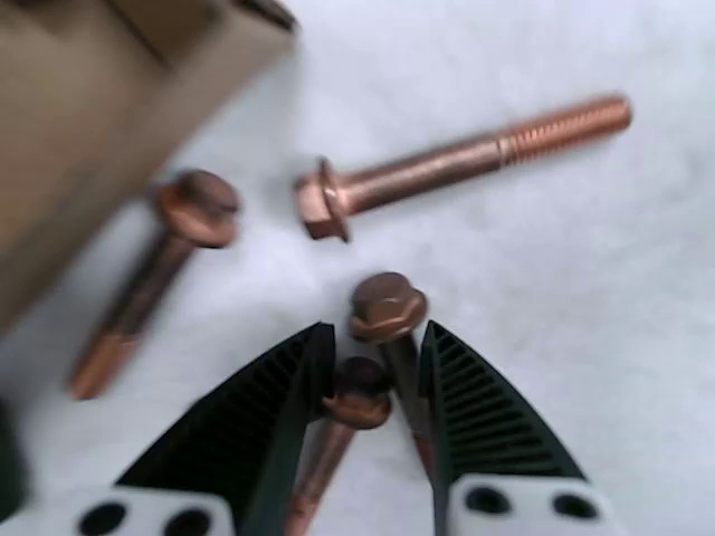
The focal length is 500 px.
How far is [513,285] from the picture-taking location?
0.437 feet

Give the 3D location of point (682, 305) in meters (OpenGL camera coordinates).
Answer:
(0.086, -0.010, -0.135)

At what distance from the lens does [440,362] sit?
0.388 ft

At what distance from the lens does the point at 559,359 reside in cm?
14.1

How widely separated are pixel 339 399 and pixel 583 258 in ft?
0.239

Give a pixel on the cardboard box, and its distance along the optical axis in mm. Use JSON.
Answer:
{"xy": [101, 101], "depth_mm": 115}

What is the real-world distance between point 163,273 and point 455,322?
0.250 feet

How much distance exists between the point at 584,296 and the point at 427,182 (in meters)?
0.056

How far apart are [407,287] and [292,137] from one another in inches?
1.83

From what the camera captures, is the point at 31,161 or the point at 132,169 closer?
the point at 132,169

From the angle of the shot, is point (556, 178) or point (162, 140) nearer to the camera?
point (162, 140)

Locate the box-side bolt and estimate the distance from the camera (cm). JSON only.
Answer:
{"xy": [145, 279], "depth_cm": 12.2}

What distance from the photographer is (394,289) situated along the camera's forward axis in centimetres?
12.7

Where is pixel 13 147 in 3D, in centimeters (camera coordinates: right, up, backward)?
(-8.1, 2.8, -11.9)

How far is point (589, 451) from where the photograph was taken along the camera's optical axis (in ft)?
0.500

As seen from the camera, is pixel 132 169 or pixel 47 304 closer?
pixel 132 169

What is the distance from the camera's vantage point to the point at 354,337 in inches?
5.08

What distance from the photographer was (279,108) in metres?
0.119

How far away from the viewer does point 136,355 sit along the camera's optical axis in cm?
14.3
